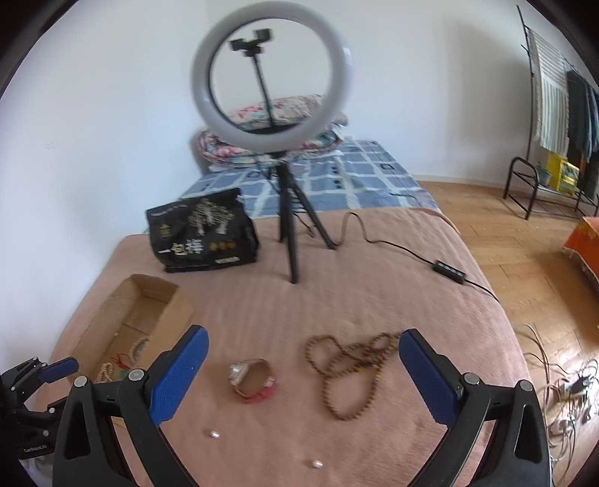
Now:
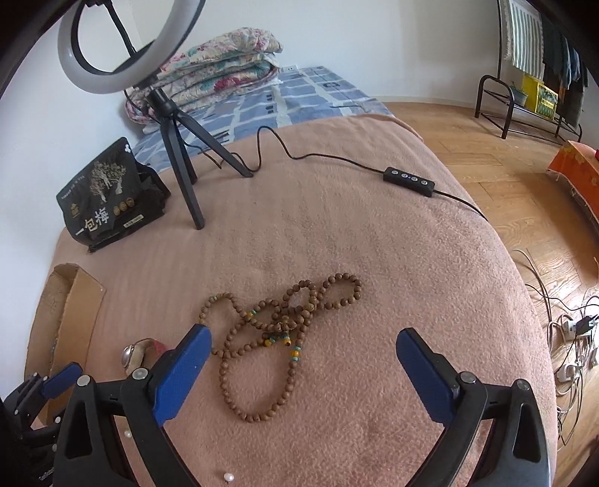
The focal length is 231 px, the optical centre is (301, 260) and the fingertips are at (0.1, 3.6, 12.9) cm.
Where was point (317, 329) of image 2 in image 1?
[390, 363]
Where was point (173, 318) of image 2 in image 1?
[279, 348]
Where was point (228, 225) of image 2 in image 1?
[322, 286]
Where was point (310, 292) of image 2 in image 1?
[387, 340]
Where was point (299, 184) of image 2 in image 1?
[374, 264]
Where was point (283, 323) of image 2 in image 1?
[370, 357]
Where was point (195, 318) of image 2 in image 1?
[301, 350]
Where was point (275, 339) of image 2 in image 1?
[364, 367]
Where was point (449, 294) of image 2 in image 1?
[468, 348]
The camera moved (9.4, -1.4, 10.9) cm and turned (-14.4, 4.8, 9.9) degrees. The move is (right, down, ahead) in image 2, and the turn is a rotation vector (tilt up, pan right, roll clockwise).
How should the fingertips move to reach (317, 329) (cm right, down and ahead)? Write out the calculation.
Match in image 1: (390, 363)
Lens distortion: too large to triangulate
Depth by eye ≈ 18.4 cm
Right of the camera ≈ 1.3 cm
Down from the camera ≈ 5.7 cm
Offset = (right, down, depth) − fingertips = (1.3, 5.7, 18.4) − (0.1, 3.6, 12.9) = (1.2, 2.1, 5.5) cm
If I closed now, would that point be between the fingertips? no
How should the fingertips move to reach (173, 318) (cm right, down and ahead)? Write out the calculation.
Match in image 1: (279, 348)
Lens distortion: too large to triangulate
Depth by eye ≈ 21.4 cm
Right of the camera ≈ -13.7 cm
Down from the camera ≈ 6.2 cm
Offset = (right, down, depth) − fingertips = (-13.7, 6.2, 21.4) − (0.1, 3.6, 12.9) = (-13.8, 2.6, 8.5) cm
If I closed now, would that point be between the fingertips? no
